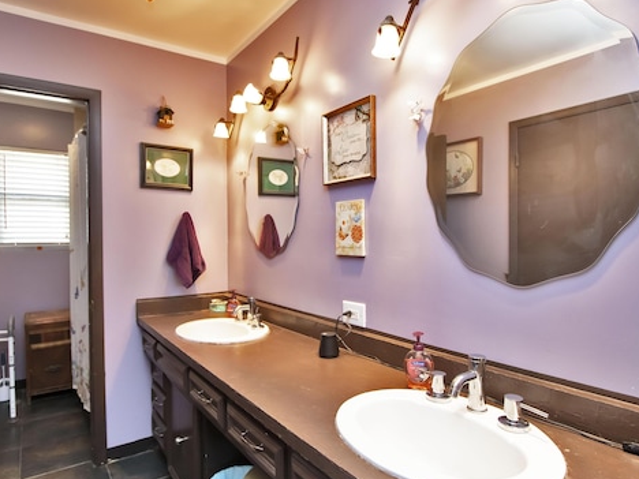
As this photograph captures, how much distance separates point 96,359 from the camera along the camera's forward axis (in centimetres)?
218

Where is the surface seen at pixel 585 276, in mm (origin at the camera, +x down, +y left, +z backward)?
(89, -632, -986)

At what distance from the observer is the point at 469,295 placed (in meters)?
1.23

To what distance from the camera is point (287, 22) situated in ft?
6.66

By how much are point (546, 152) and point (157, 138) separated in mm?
2059

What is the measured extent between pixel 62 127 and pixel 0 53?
1.56 meters

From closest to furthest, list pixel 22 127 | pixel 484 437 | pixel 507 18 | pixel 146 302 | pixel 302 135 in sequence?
pixel 484 437
pixel 507 18
pixel 302 135
pixel 146 302
pixel 22 127

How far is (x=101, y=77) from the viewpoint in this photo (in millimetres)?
2192

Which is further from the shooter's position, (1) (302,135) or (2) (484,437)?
(1) (302,135)

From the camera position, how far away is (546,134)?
41.7 inches

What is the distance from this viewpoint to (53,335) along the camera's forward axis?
299cm

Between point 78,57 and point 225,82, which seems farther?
point 225,82

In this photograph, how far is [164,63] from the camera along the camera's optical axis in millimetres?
2385

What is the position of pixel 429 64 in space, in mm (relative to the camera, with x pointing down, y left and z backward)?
(-575, -357, -1335)

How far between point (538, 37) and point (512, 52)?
0.07 metres

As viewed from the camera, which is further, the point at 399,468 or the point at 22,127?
the point at 22,127

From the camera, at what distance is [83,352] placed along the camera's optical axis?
246cm

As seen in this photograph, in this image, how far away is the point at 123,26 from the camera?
218 cm

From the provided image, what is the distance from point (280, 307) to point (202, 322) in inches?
16.9

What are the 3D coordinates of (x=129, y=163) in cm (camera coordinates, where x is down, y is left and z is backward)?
(-44, 111, -226)

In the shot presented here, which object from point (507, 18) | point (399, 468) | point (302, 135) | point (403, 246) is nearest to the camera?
point (399, 468)

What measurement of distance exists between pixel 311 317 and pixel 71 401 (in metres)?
2.41

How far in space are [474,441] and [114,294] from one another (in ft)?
6.52
